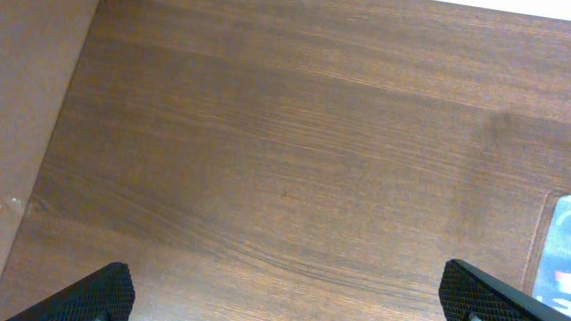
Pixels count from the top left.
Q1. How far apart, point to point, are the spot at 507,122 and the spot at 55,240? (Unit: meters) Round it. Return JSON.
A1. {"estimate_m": 0.64}

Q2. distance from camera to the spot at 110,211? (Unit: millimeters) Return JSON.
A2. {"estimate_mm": 456}

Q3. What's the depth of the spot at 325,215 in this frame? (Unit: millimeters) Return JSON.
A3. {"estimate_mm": 428}

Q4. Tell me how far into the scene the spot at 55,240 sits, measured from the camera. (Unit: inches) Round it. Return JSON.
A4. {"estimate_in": 18}

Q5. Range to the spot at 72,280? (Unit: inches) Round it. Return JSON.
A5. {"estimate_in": 17}

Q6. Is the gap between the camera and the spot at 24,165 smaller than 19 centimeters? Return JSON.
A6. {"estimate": false}

